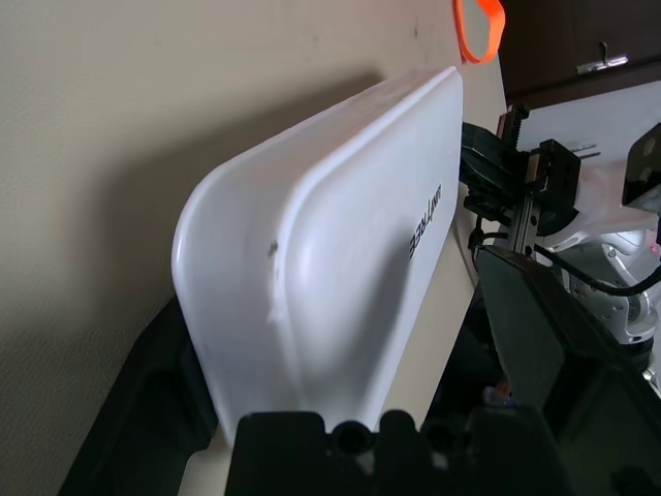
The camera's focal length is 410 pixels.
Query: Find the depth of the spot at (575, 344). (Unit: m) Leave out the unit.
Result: 0.073
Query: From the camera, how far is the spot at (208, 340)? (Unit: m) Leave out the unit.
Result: 0.079
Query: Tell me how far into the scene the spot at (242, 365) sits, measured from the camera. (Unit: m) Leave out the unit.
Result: 0.078
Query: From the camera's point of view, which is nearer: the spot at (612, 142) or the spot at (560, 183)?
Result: spot at (560, 183)
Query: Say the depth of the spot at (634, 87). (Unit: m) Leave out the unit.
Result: 1.704
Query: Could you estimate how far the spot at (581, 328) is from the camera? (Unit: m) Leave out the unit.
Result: 0.077
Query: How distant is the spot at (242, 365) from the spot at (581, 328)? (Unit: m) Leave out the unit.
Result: 0.065
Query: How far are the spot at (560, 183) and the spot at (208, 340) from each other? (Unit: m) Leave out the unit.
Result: 0.250
